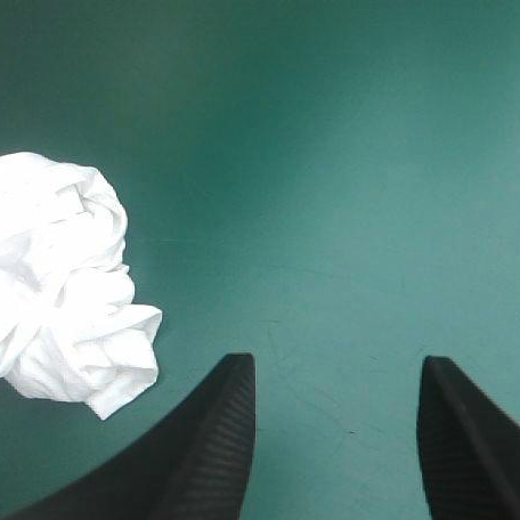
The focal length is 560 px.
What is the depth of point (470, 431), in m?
0.088
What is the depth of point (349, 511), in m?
0.388
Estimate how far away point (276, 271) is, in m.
0.436
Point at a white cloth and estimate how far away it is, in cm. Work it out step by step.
Position in the image: (55, 325)
Opposite edges: (64, 163), (64, 400)
Size in pixels = 400 - 163 = 237 px
Physical size ≈ 17.6 cm
Depth = focal length · physical size / size in pixels = 560 · 17.6 / 237 = 41.6 cm
